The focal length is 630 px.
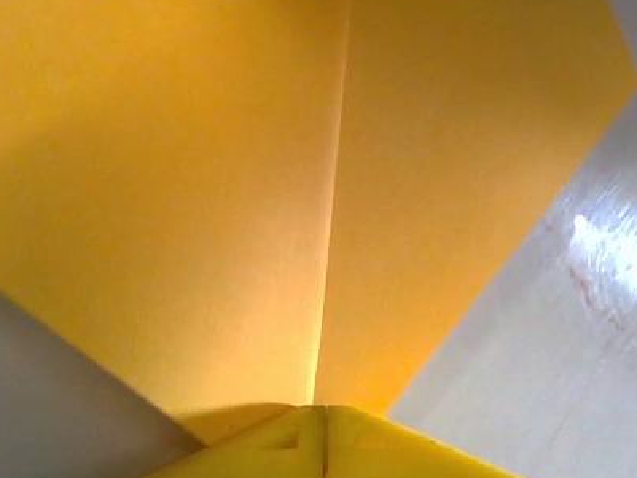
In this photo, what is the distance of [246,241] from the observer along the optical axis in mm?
82

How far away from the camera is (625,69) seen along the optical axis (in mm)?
120

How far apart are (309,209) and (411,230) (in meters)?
0.020

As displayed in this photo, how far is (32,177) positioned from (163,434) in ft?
0.124

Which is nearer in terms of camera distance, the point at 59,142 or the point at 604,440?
the point at 59,142

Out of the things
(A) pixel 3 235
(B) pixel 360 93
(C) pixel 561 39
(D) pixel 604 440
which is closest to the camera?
(A) pixel 3 235

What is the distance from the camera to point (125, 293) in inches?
2.92

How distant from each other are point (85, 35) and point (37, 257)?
0.079 ft

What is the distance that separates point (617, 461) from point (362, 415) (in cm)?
10.2

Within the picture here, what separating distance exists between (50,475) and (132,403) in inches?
0.47

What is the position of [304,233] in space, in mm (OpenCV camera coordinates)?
(-2, -1, 88)

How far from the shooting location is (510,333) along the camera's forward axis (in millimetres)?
119

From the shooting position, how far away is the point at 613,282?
0.447 feet

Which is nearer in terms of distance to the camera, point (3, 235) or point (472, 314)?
point (3, 235)

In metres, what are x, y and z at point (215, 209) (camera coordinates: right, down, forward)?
(-0.013, -0.004, 0.078)

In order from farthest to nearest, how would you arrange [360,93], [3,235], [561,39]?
[561,39] > [360,93] > [3,235]

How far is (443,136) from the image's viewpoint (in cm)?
9.8

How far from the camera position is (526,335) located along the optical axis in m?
0.122

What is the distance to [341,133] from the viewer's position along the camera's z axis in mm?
86

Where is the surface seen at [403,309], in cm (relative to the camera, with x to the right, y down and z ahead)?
(1.4, 1.1, 10.2)

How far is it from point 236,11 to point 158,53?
11 mm

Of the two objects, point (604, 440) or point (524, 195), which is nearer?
point (524, 195)

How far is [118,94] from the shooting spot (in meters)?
0.067
